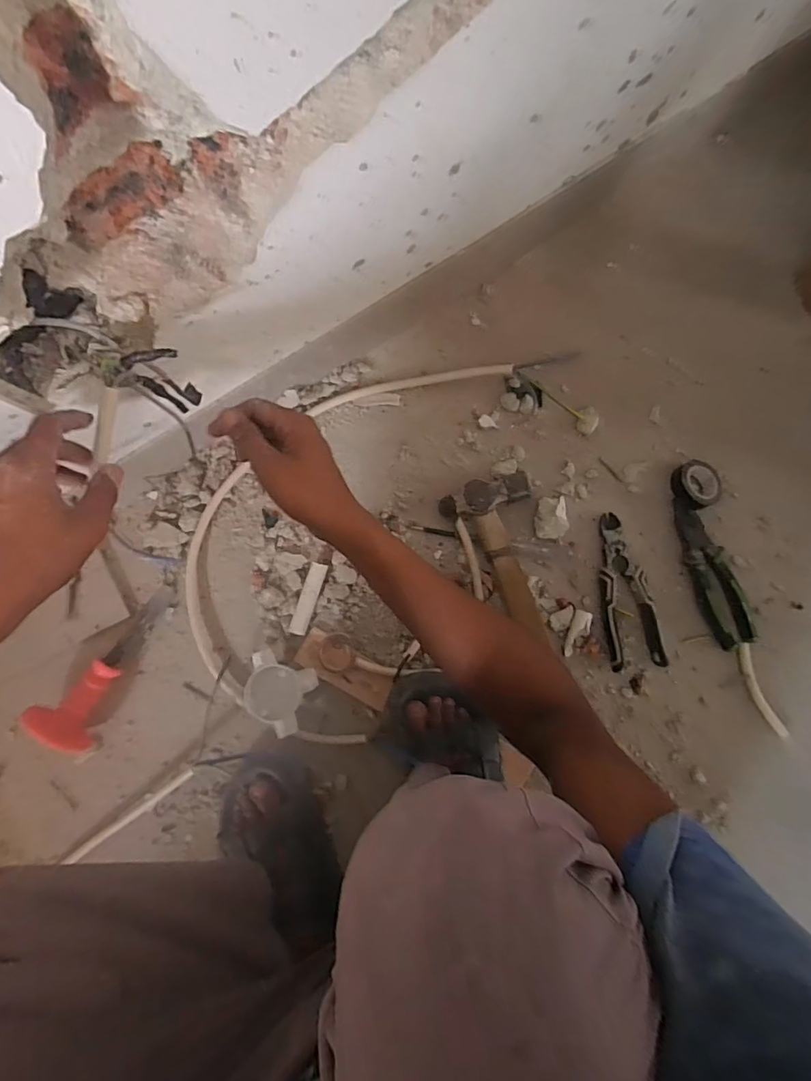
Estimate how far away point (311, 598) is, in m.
0.61
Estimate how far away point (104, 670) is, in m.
0.59
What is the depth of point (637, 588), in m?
0.62
